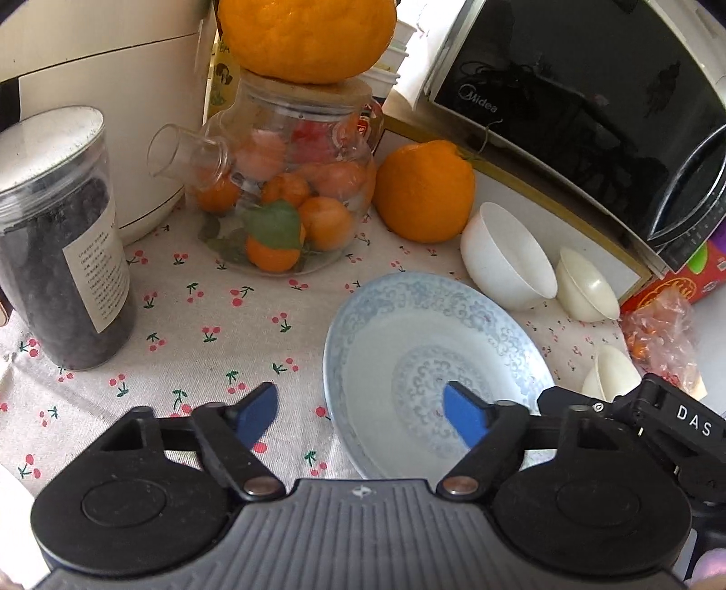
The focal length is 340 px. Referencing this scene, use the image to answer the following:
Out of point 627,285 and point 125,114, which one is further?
point 627,285

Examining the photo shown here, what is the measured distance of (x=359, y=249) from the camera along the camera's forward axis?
0.270 meters

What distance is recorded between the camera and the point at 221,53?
0.215m

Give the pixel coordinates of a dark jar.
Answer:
(59, 236)

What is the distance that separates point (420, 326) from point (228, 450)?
0.190m

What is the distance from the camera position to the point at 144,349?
16.1cm

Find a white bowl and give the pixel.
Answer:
[507, 258]

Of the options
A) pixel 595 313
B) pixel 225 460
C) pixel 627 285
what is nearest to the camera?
pixel 225 460

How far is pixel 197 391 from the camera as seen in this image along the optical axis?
160 millimetres

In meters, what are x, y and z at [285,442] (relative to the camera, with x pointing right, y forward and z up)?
(-0.038, 0.161, -0.068)

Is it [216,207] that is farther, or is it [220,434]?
[216,207]

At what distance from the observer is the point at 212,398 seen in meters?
0.161

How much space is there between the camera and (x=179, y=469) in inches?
2.33

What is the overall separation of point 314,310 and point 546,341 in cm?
23.0

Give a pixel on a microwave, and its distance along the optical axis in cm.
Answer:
(590, 113), 23.1 cm

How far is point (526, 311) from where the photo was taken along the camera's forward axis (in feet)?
1.037

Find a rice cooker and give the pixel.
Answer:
[113,68]

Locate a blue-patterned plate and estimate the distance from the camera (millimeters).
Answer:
(435, 344), 243 millimeters

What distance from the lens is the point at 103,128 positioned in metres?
0.087

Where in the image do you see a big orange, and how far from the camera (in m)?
(308, 36), 0.111 m

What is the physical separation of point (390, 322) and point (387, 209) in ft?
0.381

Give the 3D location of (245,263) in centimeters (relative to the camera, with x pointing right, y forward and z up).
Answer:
(-7.7, 21.6, 3.0)

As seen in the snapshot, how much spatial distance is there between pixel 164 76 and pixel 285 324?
0.544ft
